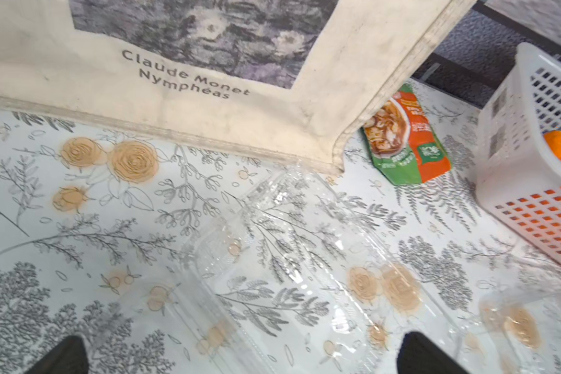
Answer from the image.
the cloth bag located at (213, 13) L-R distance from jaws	left 1.6 centimetres
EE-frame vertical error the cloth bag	up 7.5 centimetres
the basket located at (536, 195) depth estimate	33.4 centimetres
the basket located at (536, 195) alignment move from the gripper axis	right 30.8 centimetres, down 8.9 centimetres
